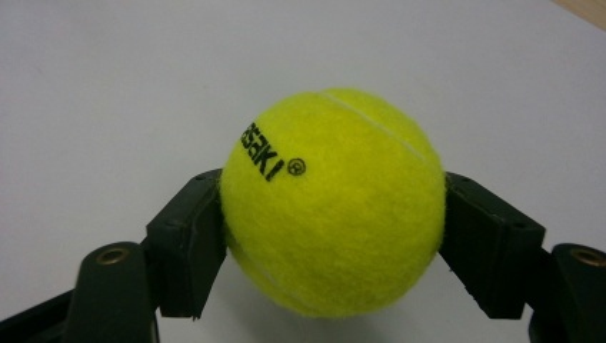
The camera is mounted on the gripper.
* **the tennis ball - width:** 5.5 cm
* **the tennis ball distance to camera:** 6.7 cm
